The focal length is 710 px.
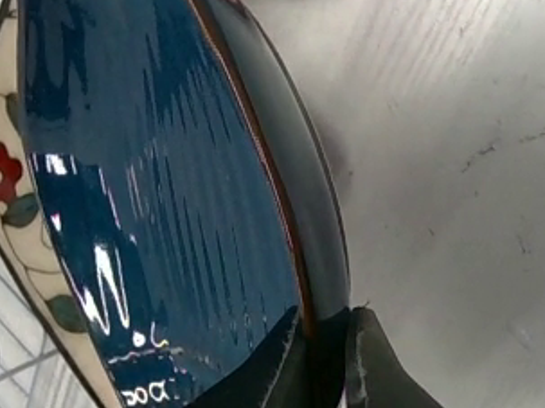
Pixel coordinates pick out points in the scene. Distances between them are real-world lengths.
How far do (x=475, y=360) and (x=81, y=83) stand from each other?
176 mm

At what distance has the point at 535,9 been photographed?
23.3cm

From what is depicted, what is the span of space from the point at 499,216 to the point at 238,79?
0.16 meters

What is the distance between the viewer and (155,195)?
0.16 meters

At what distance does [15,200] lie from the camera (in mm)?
436

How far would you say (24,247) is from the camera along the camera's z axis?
43.2 cm

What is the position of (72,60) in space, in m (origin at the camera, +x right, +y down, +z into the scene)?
(-0.044, -0.032, 0.167)

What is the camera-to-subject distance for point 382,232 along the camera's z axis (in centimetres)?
28.3

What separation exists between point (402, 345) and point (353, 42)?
124 mm

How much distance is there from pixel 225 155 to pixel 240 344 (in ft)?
0.14

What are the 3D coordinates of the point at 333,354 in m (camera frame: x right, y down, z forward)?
(0.011, 0.026, 0.121)

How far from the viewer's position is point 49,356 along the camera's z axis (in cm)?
45.4

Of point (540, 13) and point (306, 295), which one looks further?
point (540, 13)

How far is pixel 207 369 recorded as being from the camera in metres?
0.17

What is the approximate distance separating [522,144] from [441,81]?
39 millimetres

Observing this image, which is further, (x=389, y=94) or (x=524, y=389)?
(x=389, y=94)

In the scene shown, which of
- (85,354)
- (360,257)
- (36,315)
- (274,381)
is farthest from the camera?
(36,315)

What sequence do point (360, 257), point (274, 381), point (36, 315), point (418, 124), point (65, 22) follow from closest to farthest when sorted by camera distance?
point (274, 381) < point (65, 22) < point (418, 124) < point (360, 257) < point (36, 315)

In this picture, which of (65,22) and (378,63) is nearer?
(65,22)

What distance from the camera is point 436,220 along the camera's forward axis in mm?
266

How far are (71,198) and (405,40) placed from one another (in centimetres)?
14.0

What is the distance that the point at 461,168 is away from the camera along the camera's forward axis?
0.26 m

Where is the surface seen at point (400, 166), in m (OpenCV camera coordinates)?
(0.050, -0.015, 0.274)
